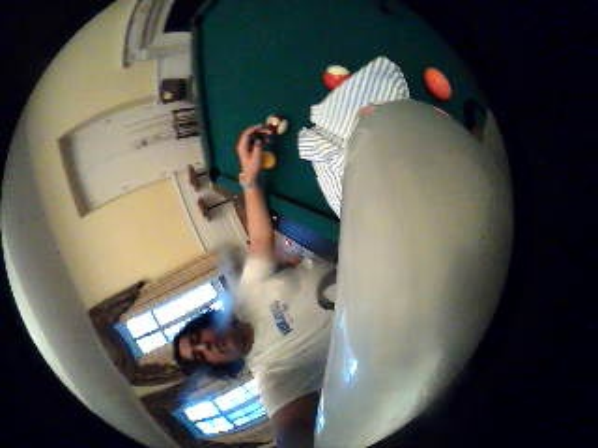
Q: For this image, determine the depth of pixel (337,208). Report lengths in metres.
A: About 0.34 m.
Q: What's the distance from my viewpoint to pixel (195,139) (metres)?
A: 2.31 m from the camera.
Q: Does pixel (208,299) lie farther from the camera than pixel (217,122)?
A: Yes
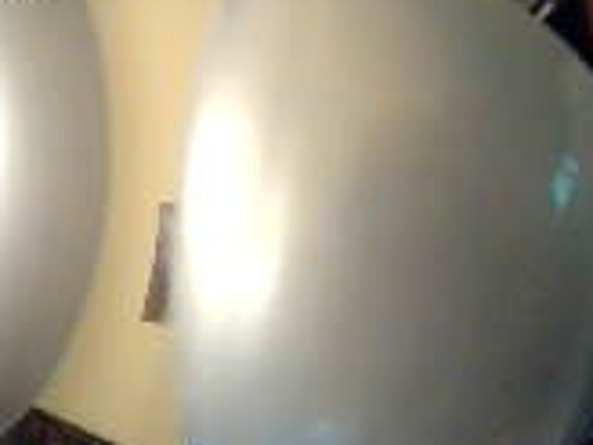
Q: For this image, determine the depth of pixel (117,153). Report lengths in metres.
A: About 3.05 m.
Q: What's the distance from my viewpoint to pixel (124,200) (metres)?
A: 3.26 m from the camera.
Q: Does pixel (117,262) lie farther from the camera than pixel (121,323)?
A: Yes
